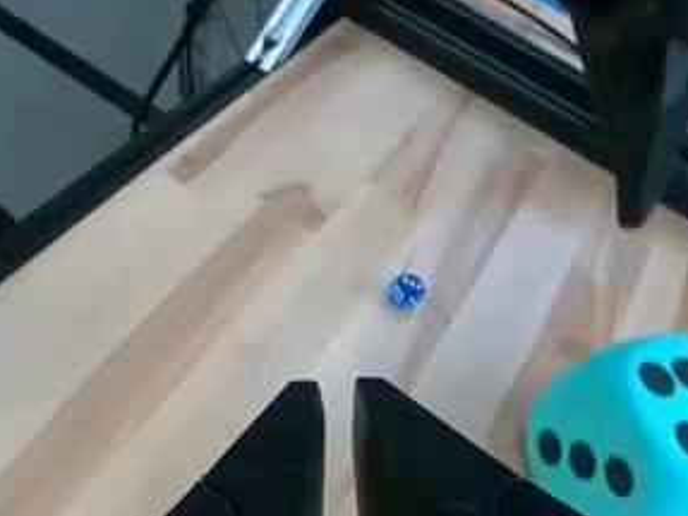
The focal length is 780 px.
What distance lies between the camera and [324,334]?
398mm

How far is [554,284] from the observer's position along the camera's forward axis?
480 millimetres

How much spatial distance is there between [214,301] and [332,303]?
0.209 ft

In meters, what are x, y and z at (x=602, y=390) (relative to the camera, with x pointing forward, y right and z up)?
(0.339, 0.109, -0.056)

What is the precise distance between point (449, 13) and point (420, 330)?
304 millimetres

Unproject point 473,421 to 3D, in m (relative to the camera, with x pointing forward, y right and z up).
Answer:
(0.393, 0.064, -0.081)

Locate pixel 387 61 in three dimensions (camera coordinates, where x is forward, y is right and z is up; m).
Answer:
(0.582, 0.030, 0.144)

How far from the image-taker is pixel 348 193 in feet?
1.55

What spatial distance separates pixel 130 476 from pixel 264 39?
1.063 feet

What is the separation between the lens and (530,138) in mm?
575

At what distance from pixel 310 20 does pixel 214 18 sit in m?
0.96

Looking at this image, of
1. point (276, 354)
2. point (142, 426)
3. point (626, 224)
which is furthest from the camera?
point (276, 354)

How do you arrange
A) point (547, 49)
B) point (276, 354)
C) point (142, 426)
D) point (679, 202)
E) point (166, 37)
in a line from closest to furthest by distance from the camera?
point (142, 426), point (276, 354), point (679, 202), point (547, 49), point (166, 37)

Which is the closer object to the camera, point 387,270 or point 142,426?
point 142,426

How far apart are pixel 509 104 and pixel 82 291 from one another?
1.152ft

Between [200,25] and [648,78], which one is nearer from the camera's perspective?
[648,78]

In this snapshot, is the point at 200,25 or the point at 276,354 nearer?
the point at 276,354

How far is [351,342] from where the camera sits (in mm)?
401

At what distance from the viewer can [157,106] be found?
1723 millimetres

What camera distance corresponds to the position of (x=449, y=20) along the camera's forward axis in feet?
2.03

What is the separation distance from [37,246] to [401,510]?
33.3 centimetres

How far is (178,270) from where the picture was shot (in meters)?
0.40

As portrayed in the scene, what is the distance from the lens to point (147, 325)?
36.7 centimetres
